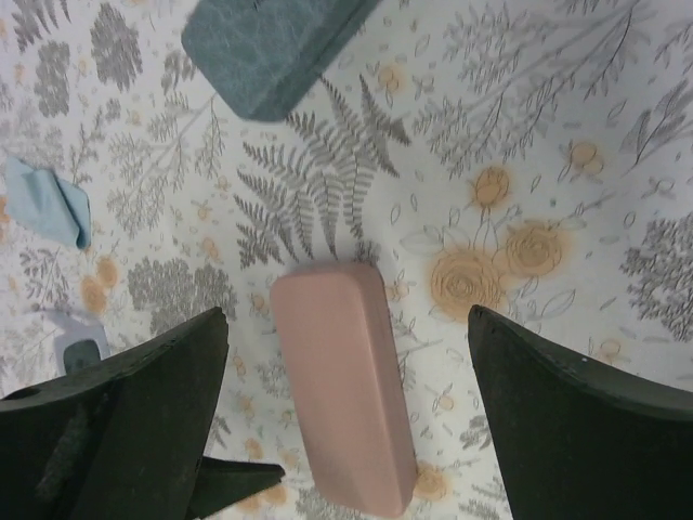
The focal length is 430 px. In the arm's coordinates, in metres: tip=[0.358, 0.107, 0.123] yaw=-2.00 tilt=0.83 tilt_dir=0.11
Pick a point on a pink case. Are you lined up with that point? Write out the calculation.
Pink case: pixel (330, 309)
Where the gripper would land if lowered vertically: (442, 266)
Gap right in the image ≈ -0.057 m
Gap up in the image ≈ -0.025 m
Image right, in the arm's axes = (cos(yaw), sin(yaw)) = (cos(-2.00), sin(-2.00)) = (-0.416, -0.909)
Image up, in the arm's axes = (-sin(yaw), cos(yaw)) = (0.909, -0.416)
Move = gap right * image right + gap up * image up = -0.057 * (-0.416, -0.909) + (-0.025) * (0.909, -0.416) = (0.001, 0.062) m
Goal = tip + move = (0.358, 0.107) + (0.001, 0.062) = (0.359, 0.169) m
Distance to move = sqrt(0.001^2 + 0.062^2) = 0.062 m
Lined up (within 0.02 m)? 0.062 >= 0.02, so no
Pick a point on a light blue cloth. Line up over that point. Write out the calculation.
Light blue cloth: pixel (44, 203)
Where the gripper would land if lowered vertically: (442, 266)
Gap right in the image ≈ -0.382 m
Gap up in the image ≈ 0.034 m
Image right, in the arm's axes = (cos(yaw), sin(yaw)) = (cos(-2.00), sin(-2.00)) = (-0.416, -0.909)
Image up, in the arm's axes = (-sin(yaw), cos(yaw)) = (0.909, -0.416)
Move = gap right * image right + gap up * image up = -0.382 * (-0.416, -0.909) + 0.034 * (0.909, -0.416) = (0.190, 0.333) m
Goal = tip + move = (0.358, 0.107) + (0.190, 0.333) = (0.548, 0.440) m
Distance to move = sqrt(0.190^2 + 0.333^2) = 0.383 m
Already lined up (within 0.02 m)? 0.383 >= 0.02, so no
